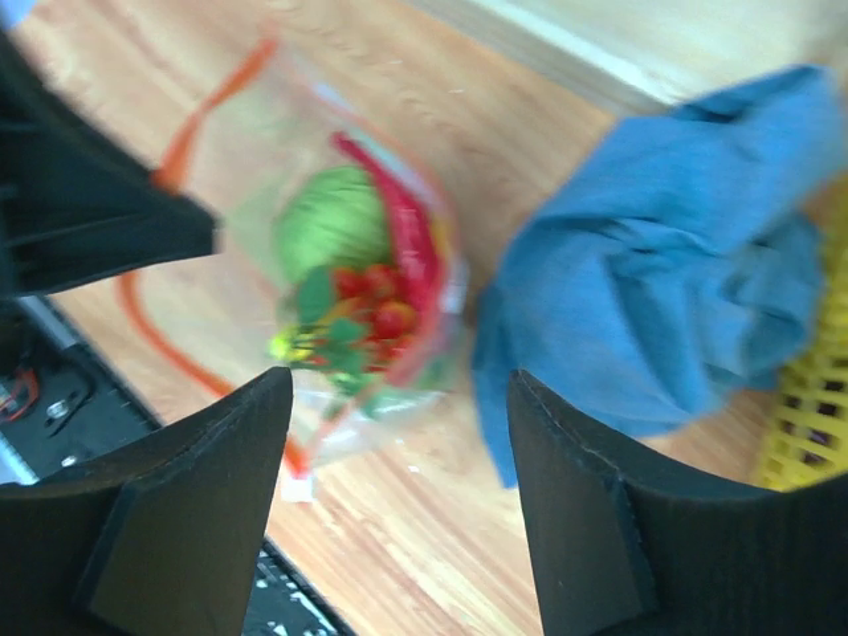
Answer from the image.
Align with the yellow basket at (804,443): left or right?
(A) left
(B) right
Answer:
B
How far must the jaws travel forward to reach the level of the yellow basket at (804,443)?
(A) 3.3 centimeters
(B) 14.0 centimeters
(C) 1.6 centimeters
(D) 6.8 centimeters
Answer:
D
